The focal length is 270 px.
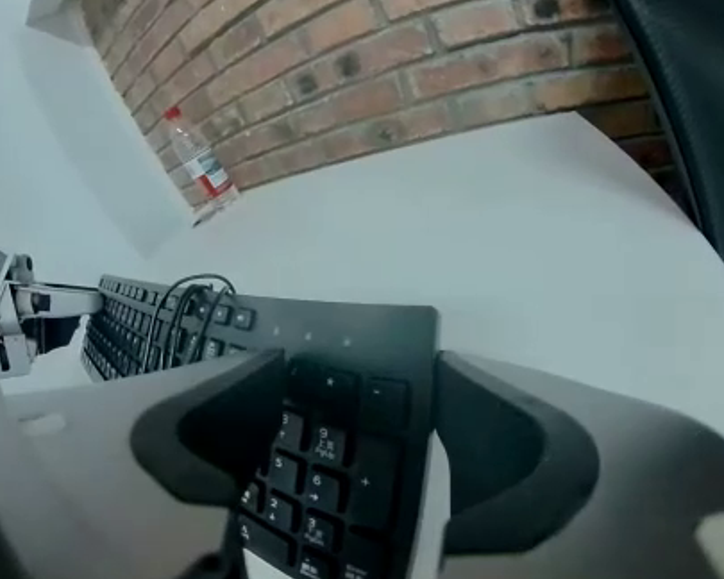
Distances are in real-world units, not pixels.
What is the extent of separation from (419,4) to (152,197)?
73.9 cm

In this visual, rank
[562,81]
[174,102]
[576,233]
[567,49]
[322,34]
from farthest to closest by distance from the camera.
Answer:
[174,102], [322,34], [562,81], [567,49], [576,233]

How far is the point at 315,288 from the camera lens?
0.775 ft

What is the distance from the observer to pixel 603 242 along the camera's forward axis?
0.149 metres

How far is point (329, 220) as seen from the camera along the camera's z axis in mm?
309

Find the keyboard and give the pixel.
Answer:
(322,474)

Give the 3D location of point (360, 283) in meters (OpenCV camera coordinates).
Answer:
(-0.001, -0.005, 0.219)

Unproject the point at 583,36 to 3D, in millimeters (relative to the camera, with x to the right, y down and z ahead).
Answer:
(297, -304, 191)

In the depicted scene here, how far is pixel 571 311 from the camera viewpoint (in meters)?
0.135

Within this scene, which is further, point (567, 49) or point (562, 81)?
point (562, 81)

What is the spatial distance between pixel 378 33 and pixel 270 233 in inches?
12.60

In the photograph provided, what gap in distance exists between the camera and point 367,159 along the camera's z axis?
40.3 centimetres

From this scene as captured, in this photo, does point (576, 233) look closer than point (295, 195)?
Yes

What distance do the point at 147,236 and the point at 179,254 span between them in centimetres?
27.1

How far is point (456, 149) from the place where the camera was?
316 mm

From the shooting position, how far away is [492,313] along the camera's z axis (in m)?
0.157

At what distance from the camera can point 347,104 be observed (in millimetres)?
358

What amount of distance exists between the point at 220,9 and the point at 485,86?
45.0 centimetres
